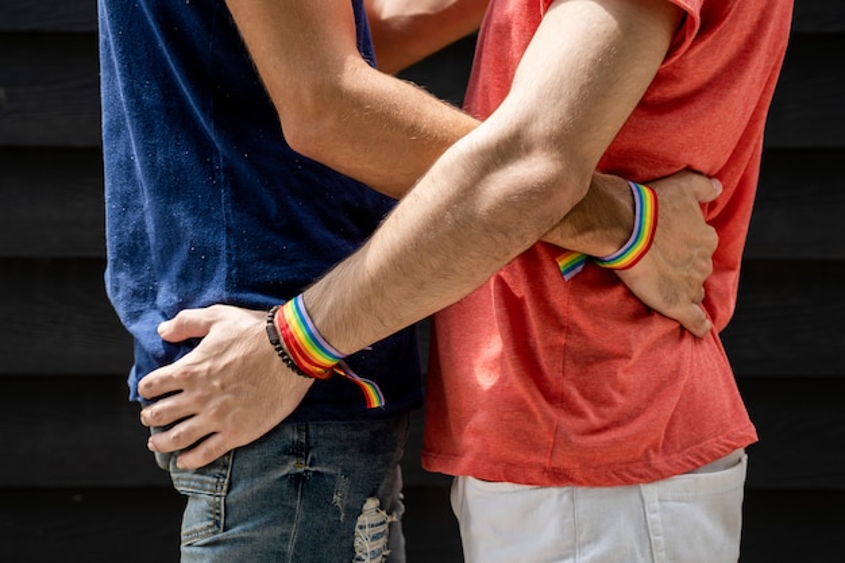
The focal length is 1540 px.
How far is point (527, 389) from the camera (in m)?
1.346
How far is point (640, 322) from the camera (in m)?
1.366
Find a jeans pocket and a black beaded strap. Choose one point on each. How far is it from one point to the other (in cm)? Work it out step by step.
Jeans pocket: at (203, 497), depth ≈ 139.3 cm
Black beaded strap: at (280, 346), depth ≈ 133.9 cm
Gap in the image plane ≈ 15.8 cm
Depth gap = 139.3 - 133.9 = 5.4 cm
Distance = √(gap in the image plane² + depth gap²) = √(15.8² + 5.4²) = 16.7 cm
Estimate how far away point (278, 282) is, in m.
1.388
